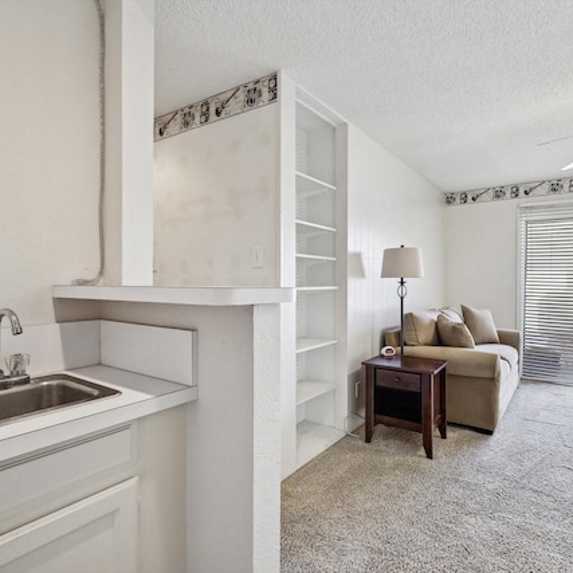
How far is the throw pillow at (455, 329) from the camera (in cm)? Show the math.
Edge pixels: (438, 337), (473, 337)
True span ≈ 28.2 cm
Span in pixels = 473 − 438 = 35 px
Focal length ≈ 380 px
Distance from the camera = focal length × true span ÷ span in pixels = 380 × 28.2 ÷ 35 = 306.2 cm
